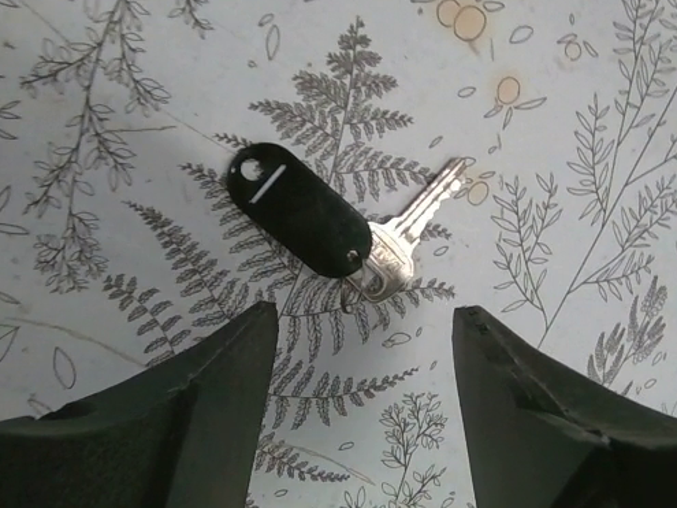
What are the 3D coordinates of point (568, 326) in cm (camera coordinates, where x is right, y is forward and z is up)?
(8.3, 18.6, -2.6)

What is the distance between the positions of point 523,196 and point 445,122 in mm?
37

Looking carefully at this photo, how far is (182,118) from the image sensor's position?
15.0 centimetres

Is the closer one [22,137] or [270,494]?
[22,137]

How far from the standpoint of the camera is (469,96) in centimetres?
16.4

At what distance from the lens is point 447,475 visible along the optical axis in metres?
0.19

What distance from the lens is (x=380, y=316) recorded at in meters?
0.17

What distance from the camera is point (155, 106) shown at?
14.8 cm

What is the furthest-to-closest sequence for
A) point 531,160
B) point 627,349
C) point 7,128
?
1. point 627,349
2. point 531,160
3. point 7,128

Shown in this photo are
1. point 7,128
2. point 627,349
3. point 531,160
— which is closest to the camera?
point 7,128

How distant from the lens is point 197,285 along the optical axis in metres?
0.16

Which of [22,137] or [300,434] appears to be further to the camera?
[300,434]

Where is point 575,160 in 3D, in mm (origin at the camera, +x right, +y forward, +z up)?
(80, 174, 32)

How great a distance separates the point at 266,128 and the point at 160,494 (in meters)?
0.11

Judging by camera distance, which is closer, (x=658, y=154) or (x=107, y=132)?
(x=107, y=132)

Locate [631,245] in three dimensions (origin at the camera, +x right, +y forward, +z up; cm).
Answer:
(10.6, 18.5, 0.3)

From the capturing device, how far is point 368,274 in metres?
0.17

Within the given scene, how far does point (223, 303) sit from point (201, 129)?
0.166ft

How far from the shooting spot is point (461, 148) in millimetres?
166

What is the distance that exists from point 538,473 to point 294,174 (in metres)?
0.11

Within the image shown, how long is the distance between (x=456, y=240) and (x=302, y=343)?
0.194 ft

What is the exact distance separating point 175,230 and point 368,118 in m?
0.07

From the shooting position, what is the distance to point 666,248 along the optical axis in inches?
7.41
